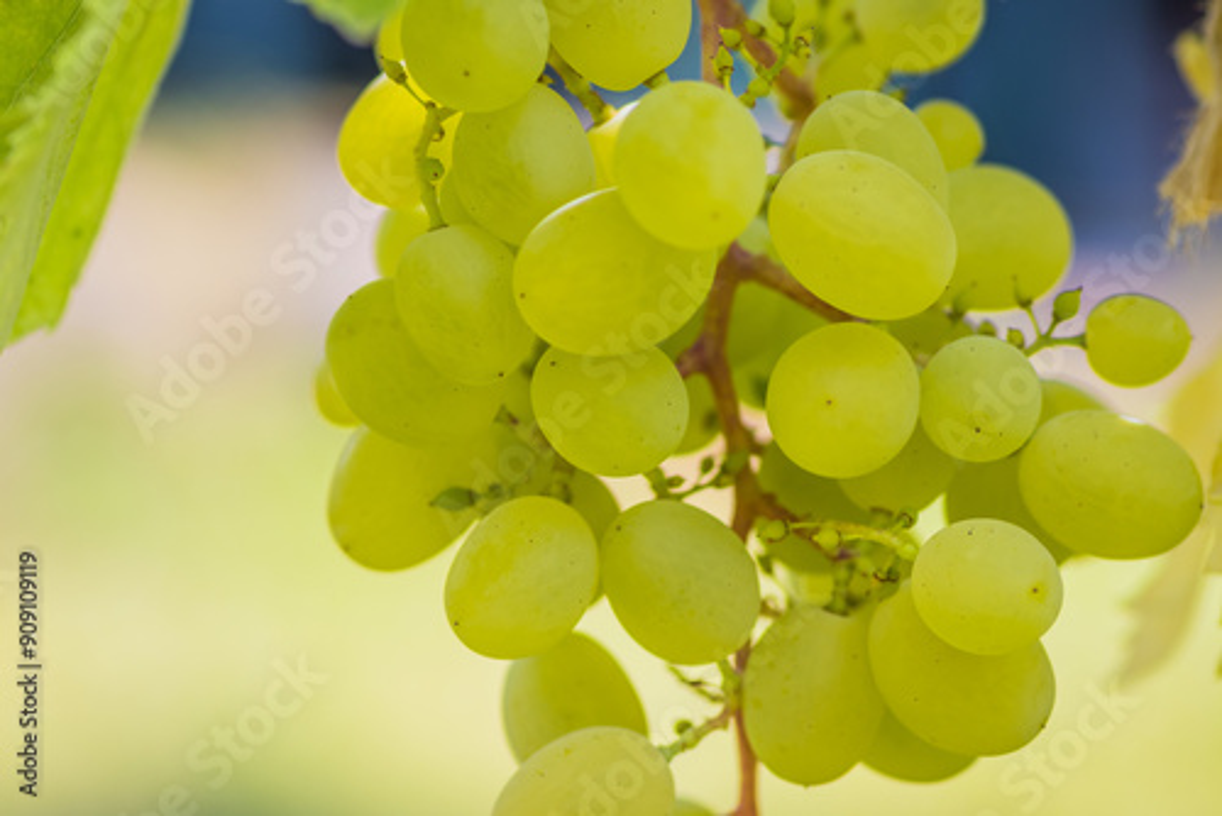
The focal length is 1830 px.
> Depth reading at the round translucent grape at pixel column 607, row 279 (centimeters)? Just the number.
20.5
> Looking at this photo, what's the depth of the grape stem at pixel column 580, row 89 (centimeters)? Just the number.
22.6
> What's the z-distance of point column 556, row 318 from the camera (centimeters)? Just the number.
20.7
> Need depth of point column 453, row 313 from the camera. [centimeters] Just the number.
21.2
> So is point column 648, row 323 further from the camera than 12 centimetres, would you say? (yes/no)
Yes.
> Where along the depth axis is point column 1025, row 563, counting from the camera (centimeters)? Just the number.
20.9
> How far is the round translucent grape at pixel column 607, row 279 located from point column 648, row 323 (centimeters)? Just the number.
0.9
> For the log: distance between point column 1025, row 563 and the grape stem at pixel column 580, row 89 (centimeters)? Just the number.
7.8
